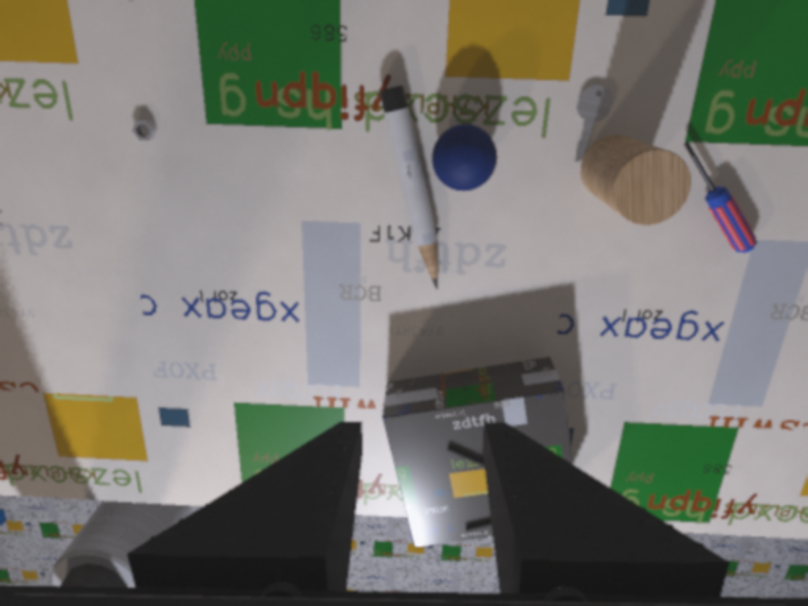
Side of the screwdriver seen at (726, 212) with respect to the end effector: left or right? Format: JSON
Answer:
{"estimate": "right"}
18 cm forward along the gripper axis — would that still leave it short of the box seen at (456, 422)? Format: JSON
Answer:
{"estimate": true}
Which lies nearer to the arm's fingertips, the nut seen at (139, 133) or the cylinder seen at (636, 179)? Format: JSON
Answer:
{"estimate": "cylinder"}
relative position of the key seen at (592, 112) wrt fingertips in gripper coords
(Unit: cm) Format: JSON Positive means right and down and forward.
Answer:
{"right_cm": 11.1, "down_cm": -5.0, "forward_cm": 29.4}
